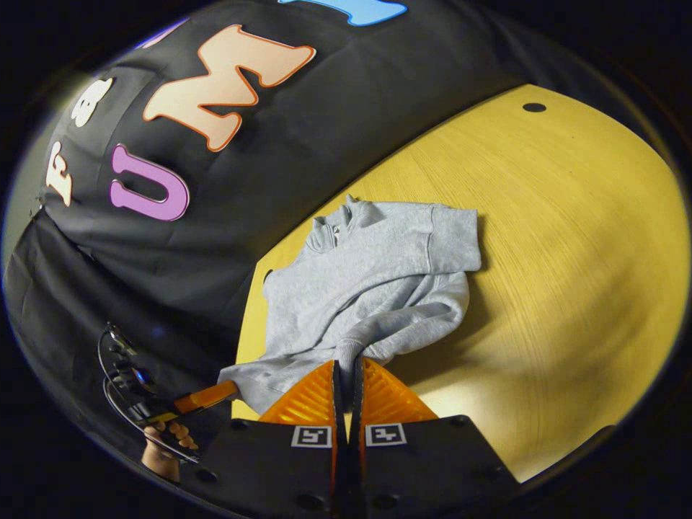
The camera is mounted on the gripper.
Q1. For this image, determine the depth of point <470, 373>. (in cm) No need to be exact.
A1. 19 cm

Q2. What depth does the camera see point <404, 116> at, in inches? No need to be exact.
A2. 17 in

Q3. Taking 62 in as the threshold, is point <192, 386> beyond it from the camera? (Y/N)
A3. N

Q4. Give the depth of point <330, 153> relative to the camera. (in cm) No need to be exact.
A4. 52 cm

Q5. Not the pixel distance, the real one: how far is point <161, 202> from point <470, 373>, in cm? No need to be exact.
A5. 82 cm

